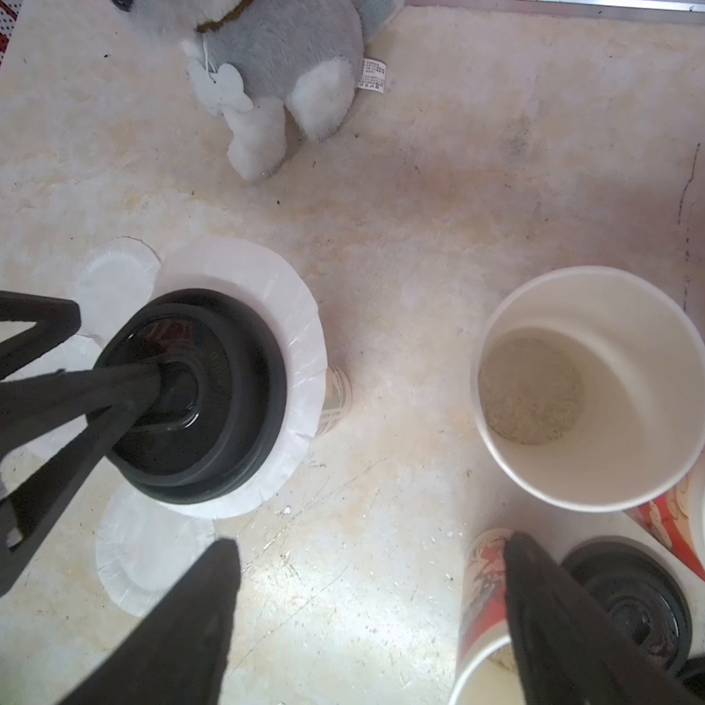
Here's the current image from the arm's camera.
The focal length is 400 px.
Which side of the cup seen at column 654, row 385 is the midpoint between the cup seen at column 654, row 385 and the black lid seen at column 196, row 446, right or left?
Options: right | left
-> left
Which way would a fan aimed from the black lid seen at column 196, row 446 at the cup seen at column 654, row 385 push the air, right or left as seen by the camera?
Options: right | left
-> right
